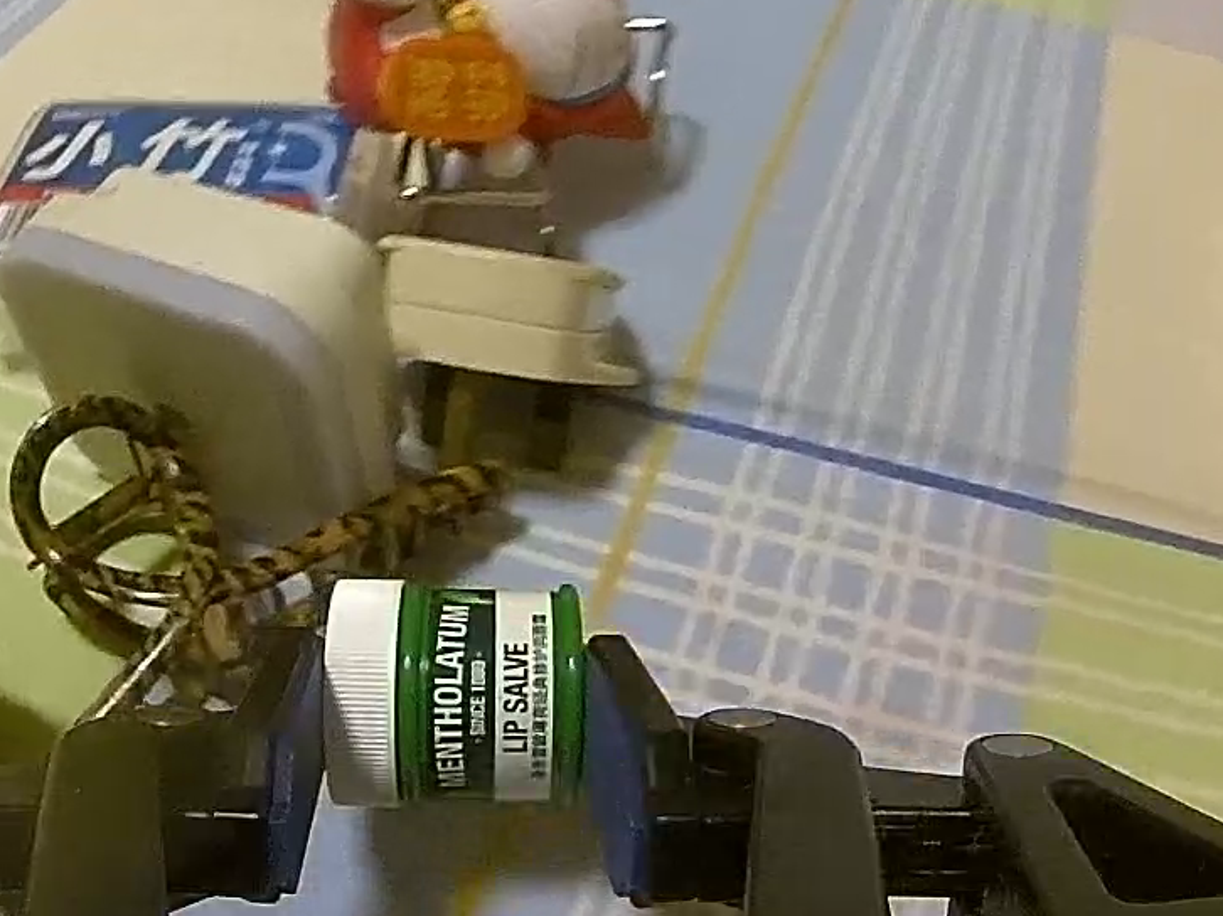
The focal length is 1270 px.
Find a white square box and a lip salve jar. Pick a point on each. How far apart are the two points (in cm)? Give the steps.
White square box: at (197, 340), depth ≈ 18.6 cm
Lip salve jar: at (459, 692), depth ≈ 12.9 cm
Offset in the image plane ≈ 5.4 cm
Depth offset = 18.6 − 12.9 = 5.7 cm
Distance = √(offset in the image plane² + depth offset²) = √(5.4² + 5.7²) = 7.9 cm
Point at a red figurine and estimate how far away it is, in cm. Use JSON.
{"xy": [516, 34], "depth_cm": 24.1}
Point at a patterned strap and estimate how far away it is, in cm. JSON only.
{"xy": [297, 561], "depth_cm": 19.6}
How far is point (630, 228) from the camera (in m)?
0.275
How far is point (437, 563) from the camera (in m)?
0.221
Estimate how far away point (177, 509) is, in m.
0.200
